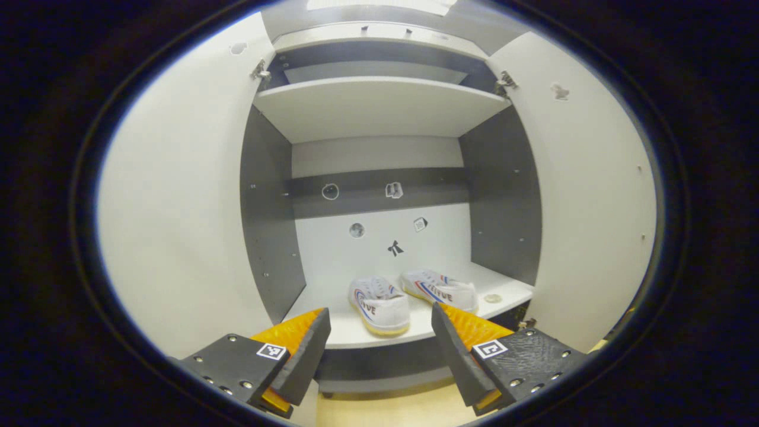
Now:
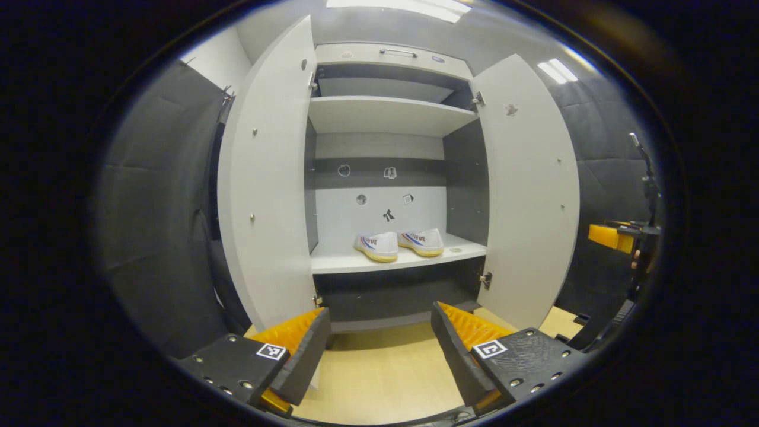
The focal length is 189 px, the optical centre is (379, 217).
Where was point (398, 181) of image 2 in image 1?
[406, 201]
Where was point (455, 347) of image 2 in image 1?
on the gripper
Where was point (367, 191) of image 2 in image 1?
[364, 218]
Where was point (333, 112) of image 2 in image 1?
[303, 109]
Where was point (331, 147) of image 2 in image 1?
[311, 162]
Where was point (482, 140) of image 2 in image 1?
[524, 136]
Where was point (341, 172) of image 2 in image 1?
[326, 195]
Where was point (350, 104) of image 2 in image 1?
[323, 95]
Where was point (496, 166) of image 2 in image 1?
[544, 174]
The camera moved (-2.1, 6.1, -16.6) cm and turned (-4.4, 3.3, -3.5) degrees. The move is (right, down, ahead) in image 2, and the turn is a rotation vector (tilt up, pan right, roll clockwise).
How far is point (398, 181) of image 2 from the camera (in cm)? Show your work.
Same point in image 1: (406, 201)
Lens distortion: small
Without the rotation = (406, 201) rotated by (4.4, -3.3, 3.5) degrees = (397, 188)
Parallax in y = 188 - 181 = 7 px, too small to triangulate
Estimated depth ~ 66.2 cm
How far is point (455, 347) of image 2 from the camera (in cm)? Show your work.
Same point in image 1: it moves with the camera, so can't triangulate
Estimated depth ~ 7.8 cm
